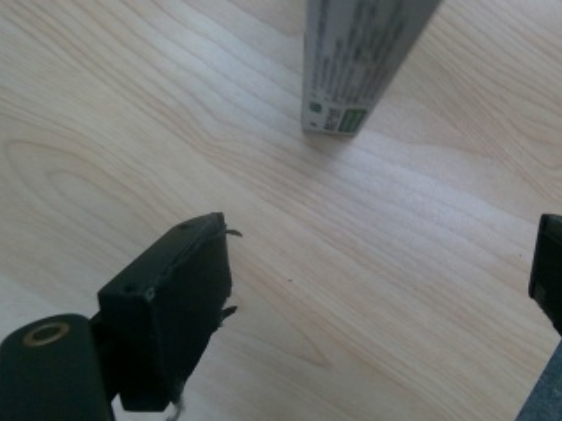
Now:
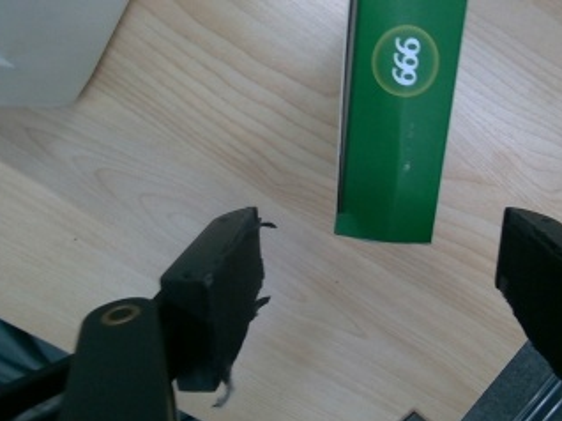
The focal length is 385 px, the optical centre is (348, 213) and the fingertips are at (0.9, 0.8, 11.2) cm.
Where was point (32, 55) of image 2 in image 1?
out of view
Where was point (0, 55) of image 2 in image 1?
out of view
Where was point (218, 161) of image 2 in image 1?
[134, 103]
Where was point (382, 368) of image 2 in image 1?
[353, 418]
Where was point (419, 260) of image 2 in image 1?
[402, 251]
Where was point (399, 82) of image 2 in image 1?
out of view
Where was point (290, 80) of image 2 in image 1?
[242, 12]
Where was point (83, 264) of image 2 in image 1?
out of view
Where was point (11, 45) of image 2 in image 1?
out of view
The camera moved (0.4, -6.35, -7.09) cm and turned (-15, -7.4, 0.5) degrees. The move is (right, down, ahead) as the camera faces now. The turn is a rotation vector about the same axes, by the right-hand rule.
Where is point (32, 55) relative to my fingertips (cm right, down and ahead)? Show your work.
Same point in image 1: out of view, so can't triangulate
Depth by eye ≈ 17.2 cm
Right of the camera ≈ -14.3 cm
Down from the camera ≈ -7.1 cm
Offset = (right, down, depth) − fingertips = (-14.3, -7.1, 17.2) − (0.9, 0.8, 11.2) = (-15.2, -7.9, 6.0) cm
Between the fingers? no
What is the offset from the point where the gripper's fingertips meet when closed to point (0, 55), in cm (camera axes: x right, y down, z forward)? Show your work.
Same point in image 1: out of view, so can't triangulate
Depth by eye ≈ 15.7 cm
Right of the camera = (x − centre x) × depth / focal length = (0 − 348) × 15.7 / 385 = -14.2 cm
Down from the camera = (y − centre y) × depth / focal length = (55 − 213) × 15.7 / 385 = -6.4 cm
Offset = (right, down, depth) − fingertips = (-14.2, -6.4, 15.7) − (0.9, 0.8, 11.2) = (-15.1, -7.2, 4.5) cm
Between the fingers? no
